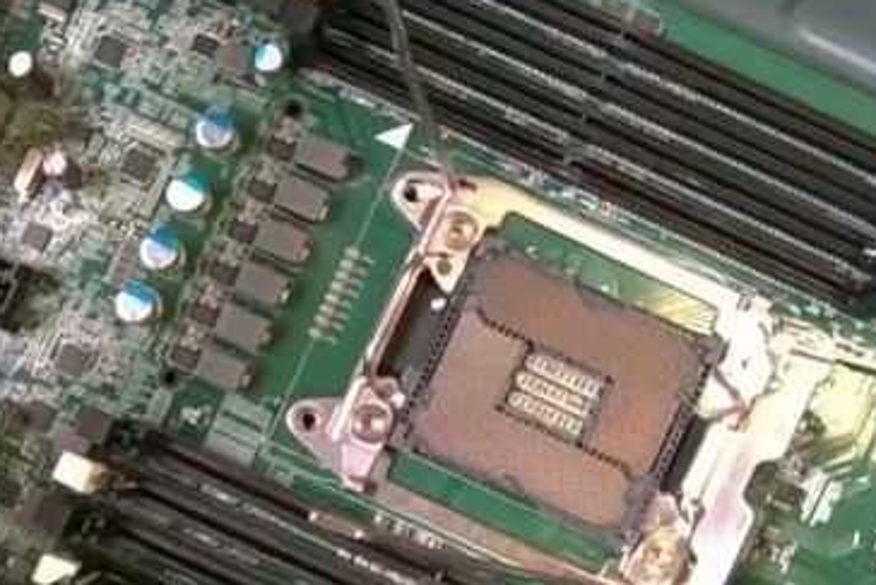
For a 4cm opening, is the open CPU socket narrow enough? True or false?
False.

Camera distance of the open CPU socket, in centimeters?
21.2cm.

